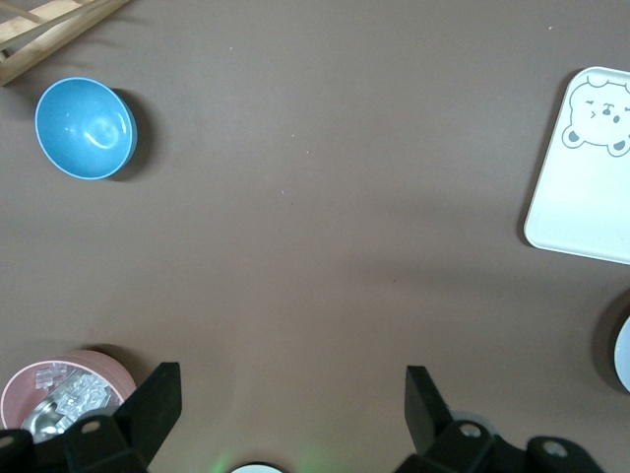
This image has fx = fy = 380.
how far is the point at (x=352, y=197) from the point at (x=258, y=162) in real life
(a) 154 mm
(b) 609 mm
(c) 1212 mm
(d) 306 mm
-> a
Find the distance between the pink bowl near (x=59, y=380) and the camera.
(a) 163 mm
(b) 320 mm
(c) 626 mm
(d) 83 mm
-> c
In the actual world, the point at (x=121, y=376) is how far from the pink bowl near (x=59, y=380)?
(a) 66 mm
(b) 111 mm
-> b
